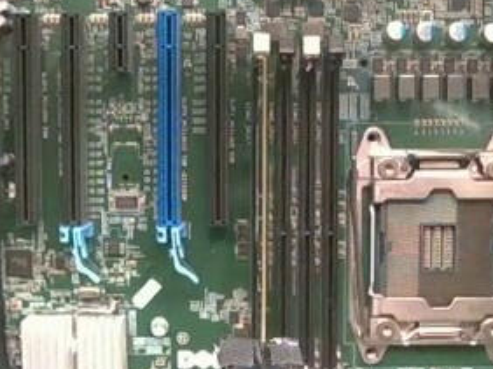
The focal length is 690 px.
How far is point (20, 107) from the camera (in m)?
0.296
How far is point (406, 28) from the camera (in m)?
0.300
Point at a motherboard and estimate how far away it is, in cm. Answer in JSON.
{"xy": [280, 125], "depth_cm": 30.1}
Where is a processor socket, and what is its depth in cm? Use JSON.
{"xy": [436, 215], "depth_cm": 30.0}
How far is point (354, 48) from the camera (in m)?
0.301
